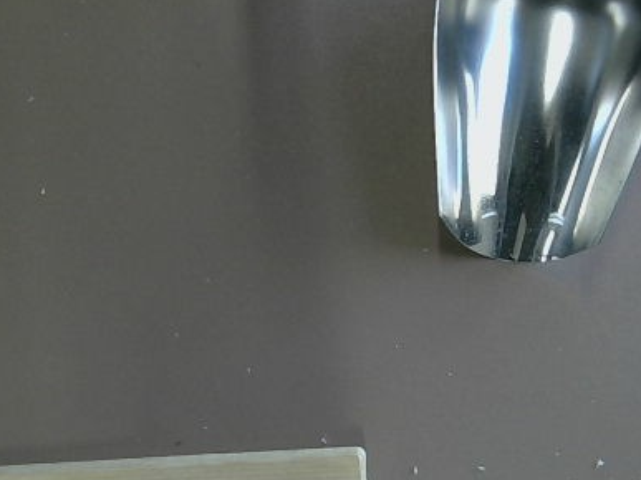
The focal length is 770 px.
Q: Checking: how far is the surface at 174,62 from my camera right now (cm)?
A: It's 35.8 centimetres away.
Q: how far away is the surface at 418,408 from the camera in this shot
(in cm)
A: It's 33.2 centimetres away.
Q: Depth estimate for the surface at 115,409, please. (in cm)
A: The surface at 115,409 sits about 34.9 centimetres away.
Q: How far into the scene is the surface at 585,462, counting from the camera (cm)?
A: It's 32.0 centimetres away.
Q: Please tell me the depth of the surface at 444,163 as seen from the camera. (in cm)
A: That's 31.4 centimetres.
